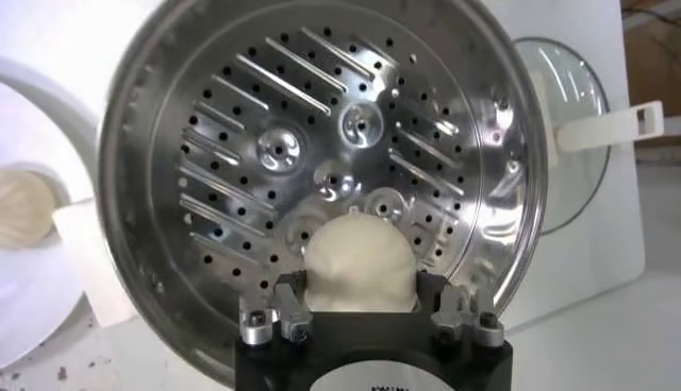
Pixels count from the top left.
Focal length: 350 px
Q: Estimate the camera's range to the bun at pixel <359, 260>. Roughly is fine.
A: About 22 cm.
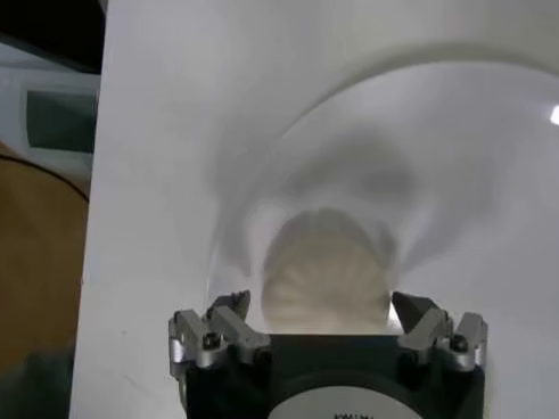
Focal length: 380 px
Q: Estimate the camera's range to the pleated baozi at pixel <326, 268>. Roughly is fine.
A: About 21 cm.
